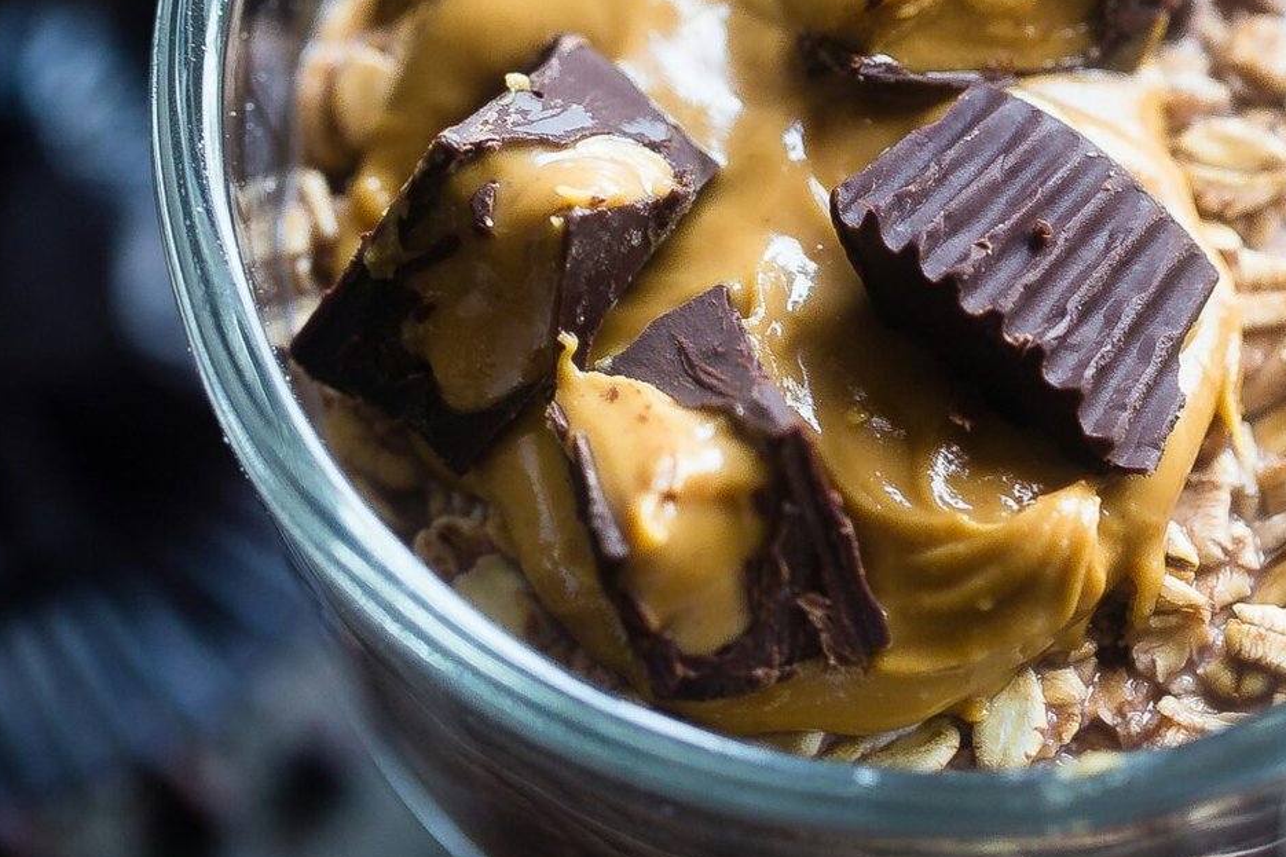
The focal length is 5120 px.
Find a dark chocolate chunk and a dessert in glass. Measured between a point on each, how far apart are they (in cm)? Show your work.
Dark chocolate chunk: at (427, 238), depth: about 24.7 cm
Dessert in glass: at (963, 267), depth: about 24.0 cm
Offset across the image: about 2.6 cm
Depth offset = 24.7 - 24.0 = 0.7 cm
Distance = sqrt(offset across the image^2 + depth offset^2) = sqrt(2.6^2 + 0.7^2) = 2.7 cm
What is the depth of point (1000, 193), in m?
0.244
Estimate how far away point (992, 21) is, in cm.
25.9
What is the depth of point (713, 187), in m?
0.254
